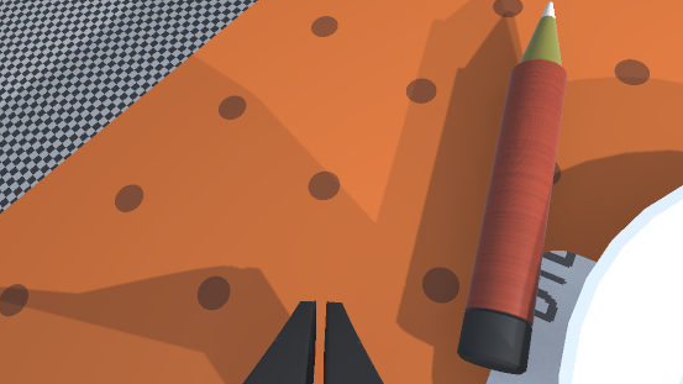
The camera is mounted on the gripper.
**Question:** Find the real distance, not the image one, between the point at (29, 371) and the marker near (516, 210).
**Answer:** Going straight from the point at (29, 371) to the marker near (516, 210) covers 6.4 inches.

**Question:** Less than 9 inches from the camera: is that where the marker near (516, 210) is? (yes/no)
**Answer:** yes

**Question:** The point at (387, 229) and the point at (385, 80): which one is nearer to the camera?
**Answer:** Out of the point at (387, 229) and the point at (385, 80), closest to the camera is the point at (387, 229).

**Question:** The point at (21, 183) and the point at (29, 371): which of them is farther from the lens?
**Answer:** Of the point at (21, 183) and the point at (29, 371), the more distant from the viewpoint is the point at (21, 183).

**Question:** Depth of the point at (640, 1) from the viewer?
**Answer:** The z-distance from the camera to the point at (640, 1) is 7.4 inches.

**Question:** what is distance of the point at (608, 46) to the camera
**Answer:** Judging by eye, the point at (608, 46) is 7.1 inches from the camera.

